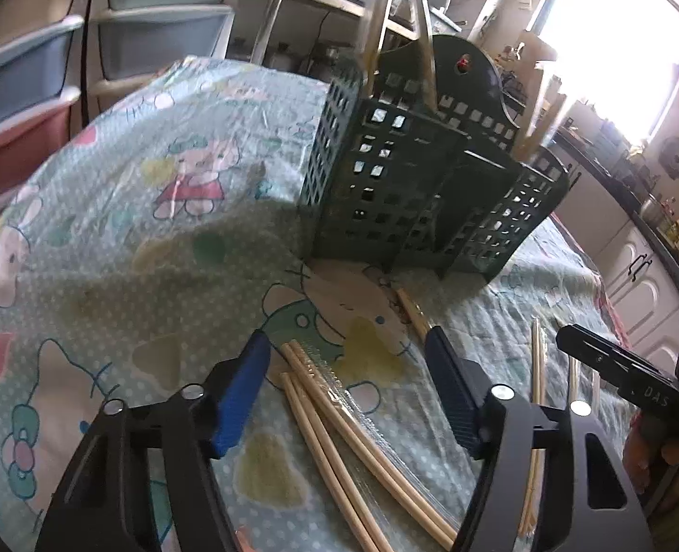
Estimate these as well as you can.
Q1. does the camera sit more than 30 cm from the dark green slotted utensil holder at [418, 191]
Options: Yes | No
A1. No

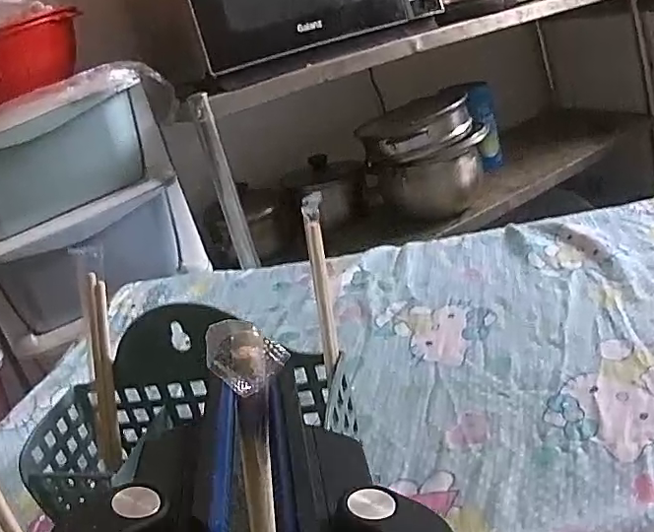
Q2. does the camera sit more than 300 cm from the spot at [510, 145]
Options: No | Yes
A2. No

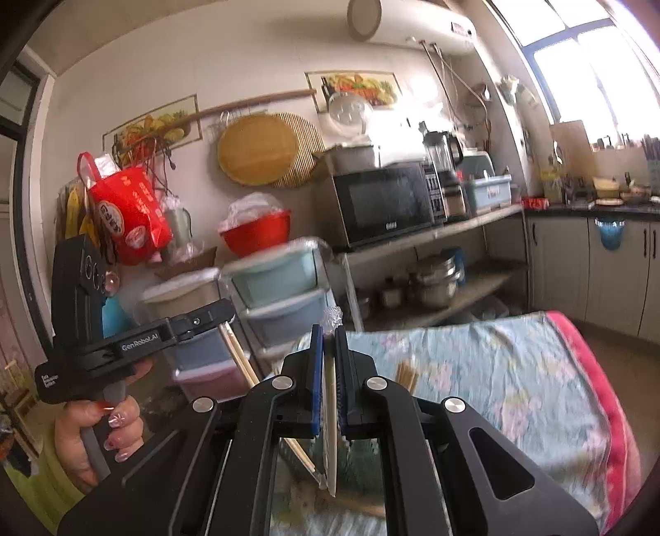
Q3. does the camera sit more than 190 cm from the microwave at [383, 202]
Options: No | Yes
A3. No

